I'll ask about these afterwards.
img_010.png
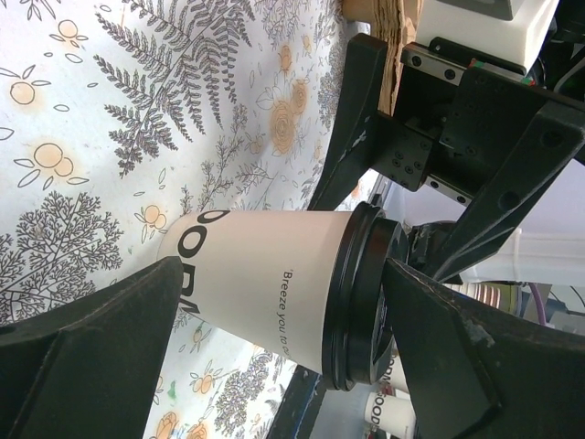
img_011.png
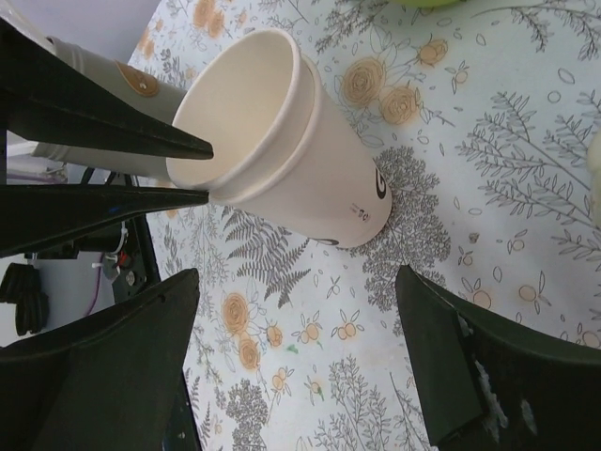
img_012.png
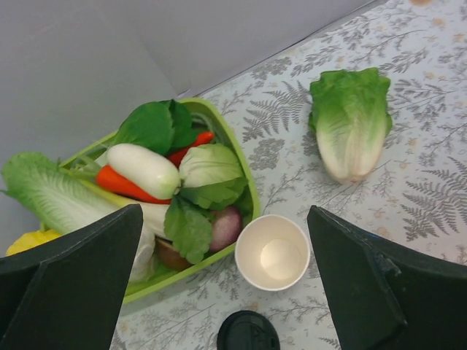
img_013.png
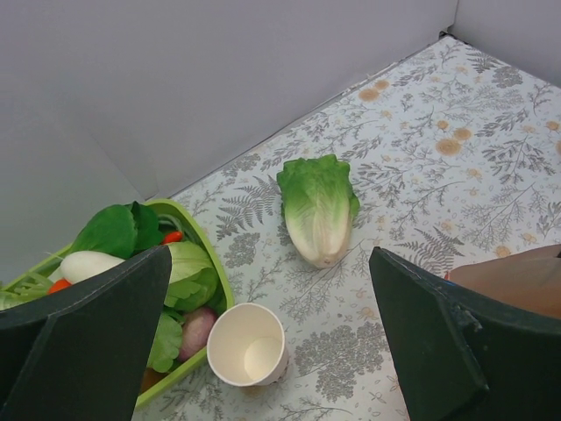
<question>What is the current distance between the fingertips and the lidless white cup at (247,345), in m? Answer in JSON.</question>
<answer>{"estimate_m": 0.334}</answer>
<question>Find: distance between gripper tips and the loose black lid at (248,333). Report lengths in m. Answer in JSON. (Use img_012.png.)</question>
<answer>{"estimate_m": 0.330}</answer>
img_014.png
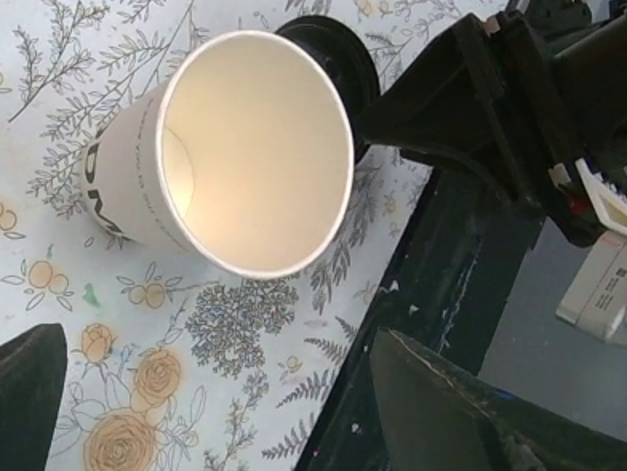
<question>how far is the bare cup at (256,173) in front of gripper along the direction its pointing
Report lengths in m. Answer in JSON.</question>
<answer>{"estimate_m": 0.132}</answer>
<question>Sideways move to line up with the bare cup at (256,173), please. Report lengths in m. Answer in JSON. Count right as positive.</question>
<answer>{"right_m": 0.015}</answer>
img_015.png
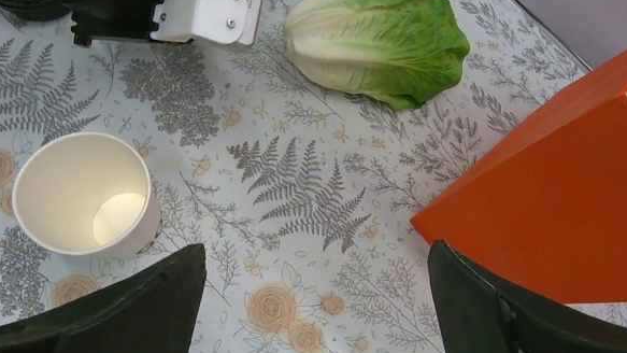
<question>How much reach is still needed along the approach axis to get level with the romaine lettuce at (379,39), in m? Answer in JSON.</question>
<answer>{"estimate_m": 0.288}</answer>
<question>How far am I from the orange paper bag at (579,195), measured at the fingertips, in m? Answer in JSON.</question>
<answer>{"estimate_m": 0.162}</answer>
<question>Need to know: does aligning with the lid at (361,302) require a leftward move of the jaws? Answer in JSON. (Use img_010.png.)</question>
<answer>{"estimate": false}</answer>
